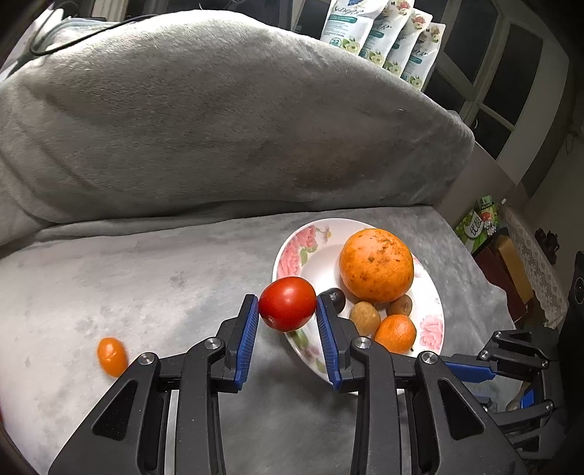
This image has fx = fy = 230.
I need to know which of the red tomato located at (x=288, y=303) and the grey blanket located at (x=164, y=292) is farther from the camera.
The grey blanket
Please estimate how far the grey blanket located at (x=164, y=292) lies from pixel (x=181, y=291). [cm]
1.6 cm
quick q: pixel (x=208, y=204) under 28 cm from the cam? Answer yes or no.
Yes
